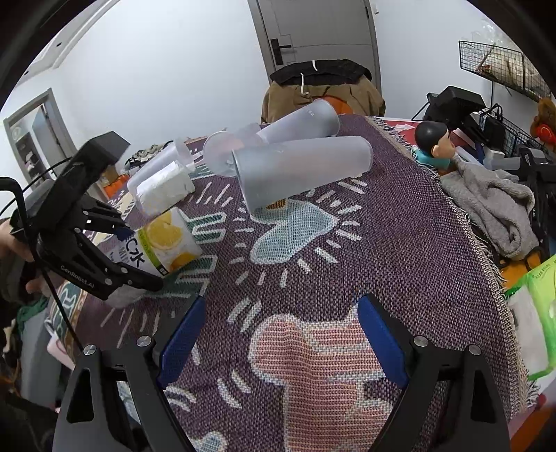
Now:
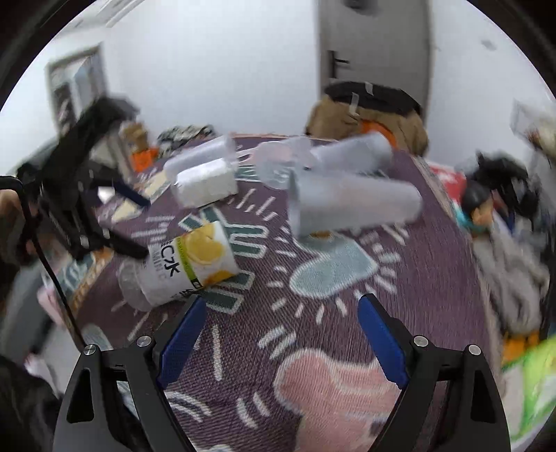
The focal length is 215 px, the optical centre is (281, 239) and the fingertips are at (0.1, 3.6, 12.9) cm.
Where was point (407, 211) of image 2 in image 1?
[361, 162]
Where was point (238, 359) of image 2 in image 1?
[212, 339]
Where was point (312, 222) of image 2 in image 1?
[259, 193]
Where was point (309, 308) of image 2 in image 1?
[271, 274]
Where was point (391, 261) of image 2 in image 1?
[351, 212]
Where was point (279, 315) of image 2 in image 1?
[243, 287]
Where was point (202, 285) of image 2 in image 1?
[168, 271]
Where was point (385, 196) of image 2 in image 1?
[331, 152]
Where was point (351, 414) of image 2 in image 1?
[337, 377]
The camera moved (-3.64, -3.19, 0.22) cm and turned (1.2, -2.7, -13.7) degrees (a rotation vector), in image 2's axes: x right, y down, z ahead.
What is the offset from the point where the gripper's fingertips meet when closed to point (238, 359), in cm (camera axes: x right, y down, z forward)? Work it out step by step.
Same point in image 1: (212, 339)
Lens distortion: too large to triangulate
Depth ≈ 17.4 cm
Right of the camera ≈ -4.0 cm
Down from the camera ≈ 11.1 cm
Offset = (right, down, depth) − fingertips = (-4.0, 11.1, 17.4) − (0.1, 3.6, 12.9) = (-4.1, 7.5, 4.5) cm
Between the fingers? no
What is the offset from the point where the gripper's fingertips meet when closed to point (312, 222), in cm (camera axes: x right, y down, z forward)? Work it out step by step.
Same point in image 1: (259, 193)
Lens distortion: small
Without the rotation = (259, 193) rotated by (-1.2, 2.7, 13.7) degrees = (280, 195)
Disparity in x = 280 − 312 = -32 px
Pixels from centre = 280 − 281 = -1 px
Depth = (focal length × move right − pixels from centre × move ahead) / disparity = (215 × (-3.64) − (-1) × 0.22) / (-32) = (-782.6 − (-0.22)) / (-32) = -782.38 / (-32) = 24.4 cm
Right of the camera = (x − centre x) × depth / focal length = (312 − 281) × 24.4 / 215 = 3.5 cm
Down from the camera = (y − centre y) × depth / focal length = (222 − 239) × 24.4 / 215 = -1.9 cm
Offset = (right, down, depth) − fingertips = (3.5, -1.9, 24.4) − (0.1, 3.6, 12.9) = (3.4, -5.5, 11.5) cm
Between the fingers? no
